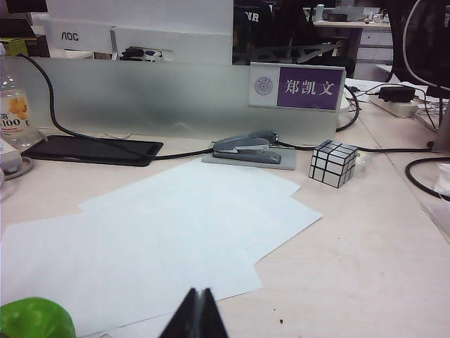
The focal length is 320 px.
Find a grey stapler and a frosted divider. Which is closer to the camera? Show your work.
Grey stapler: pixel (250, 147), depth ≈ 62.1 cm
Frosted divider: pixel (162, 98), depth ≈ 70.3 cm
Comparison: 62.1 < 70.3
Closer to the camera: grey stapler
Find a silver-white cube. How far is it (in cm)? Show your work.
Location: (333, 160)
Edges: (312, 158), (353, 168)
Size in the image = √((353 - 312)² + (168 - 158)²) = 42 px
Actual size ≈ 7.4 cm
Distance = focal length × actual size / size in the image = 320 × 7.4 / 42 = 56.4 cm
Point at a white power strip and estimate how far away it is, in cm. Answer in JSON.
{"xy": [10, 156], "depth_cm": 55.5}
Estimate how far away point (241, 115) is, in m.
0.686
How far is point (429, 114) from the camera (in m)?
0.866
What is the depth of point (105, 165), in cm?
60.7
